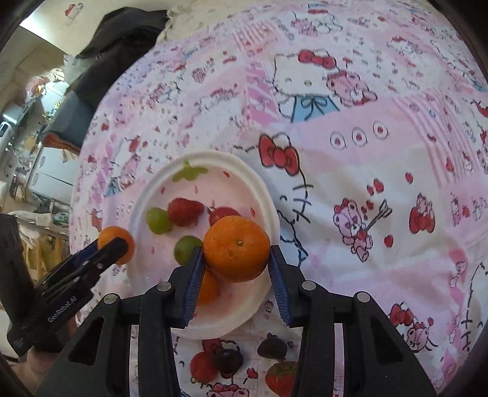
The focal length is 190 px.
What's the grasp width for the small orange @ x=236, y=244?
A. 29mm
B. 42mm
B.
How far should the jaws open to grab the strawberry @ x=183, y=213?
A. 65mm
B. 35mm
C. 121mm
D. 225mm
B.
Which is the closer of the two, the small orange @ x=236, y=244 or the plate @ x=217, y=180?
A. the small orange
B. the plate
A.
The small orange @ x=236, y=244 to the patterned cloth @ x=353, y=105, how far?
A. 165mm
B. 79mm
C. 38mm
A.
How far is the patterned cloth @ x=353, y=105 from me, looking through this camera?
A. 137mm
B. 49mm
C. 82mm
A.
